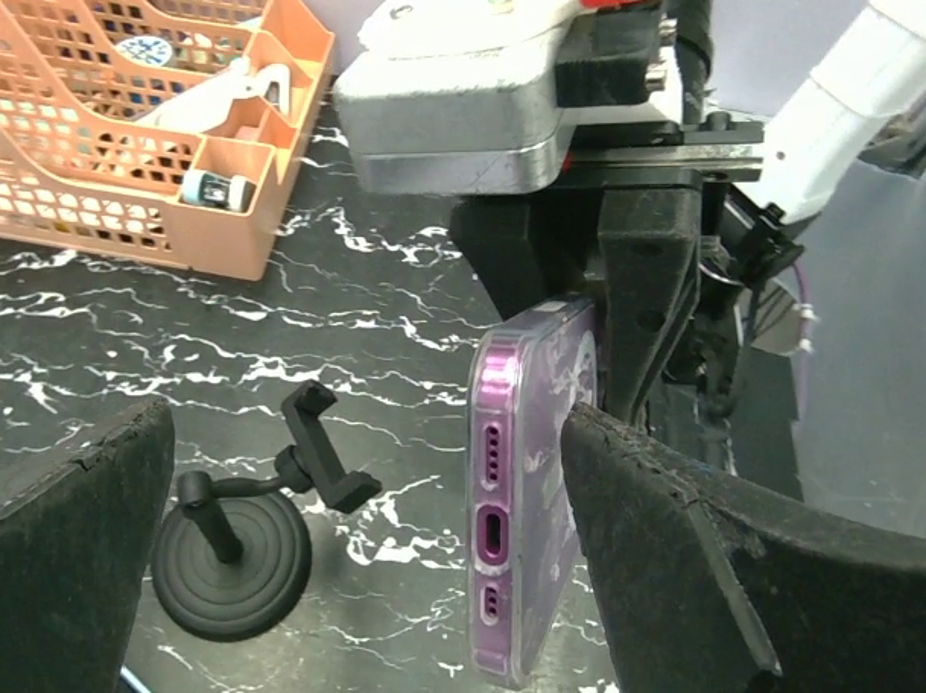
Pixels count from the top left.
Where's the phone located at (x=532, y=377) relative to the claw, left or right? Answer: Right
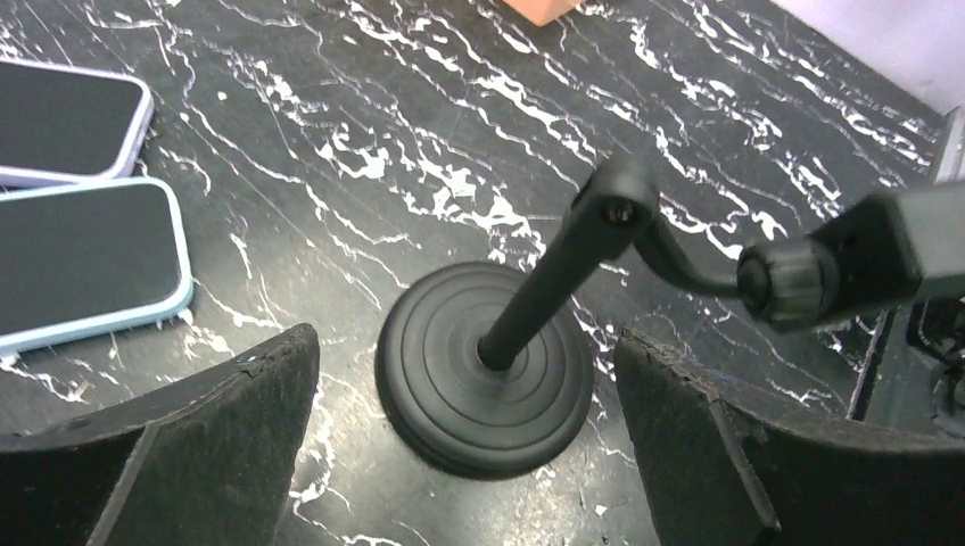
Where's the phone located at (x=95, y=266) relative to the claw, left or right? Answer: Left
